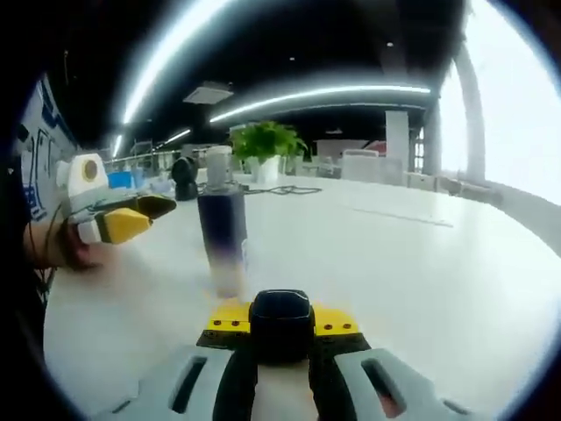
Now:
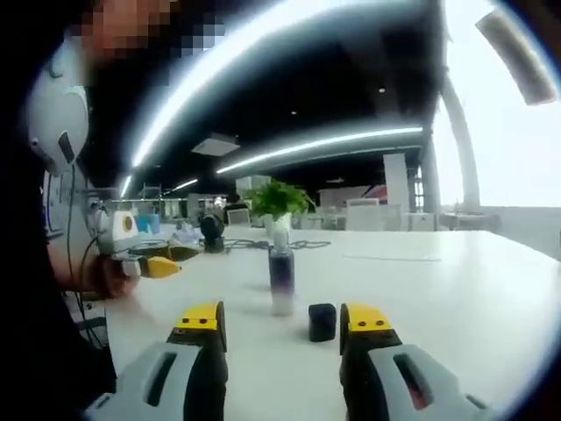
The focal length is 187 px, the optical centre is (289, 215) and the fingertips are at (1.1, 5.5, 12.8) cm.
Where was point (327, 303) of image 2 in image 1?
[294, 289]
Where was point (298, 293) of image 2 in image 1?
[271, 249]
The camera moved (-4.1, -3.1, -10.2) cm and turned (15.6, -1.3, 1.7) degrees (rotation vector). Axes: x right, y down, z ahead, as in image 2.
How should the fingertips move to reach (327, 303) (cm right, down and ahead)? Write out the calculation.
Match in image 1: (294, 289)
Lens distortion: too large to triangulate
Depth ≈ 19.1 cm
Right of the camera ≈ 4.3 cm
Down from the camera ≈ 9.9 cm
From the fingertips = (right, down, depth) − fingertips = (4.3, 9.9, 19.1) − (1.1, 5.5, 12.8) = (3.2, 4.4, 6.3) cm
Between the fingers? no
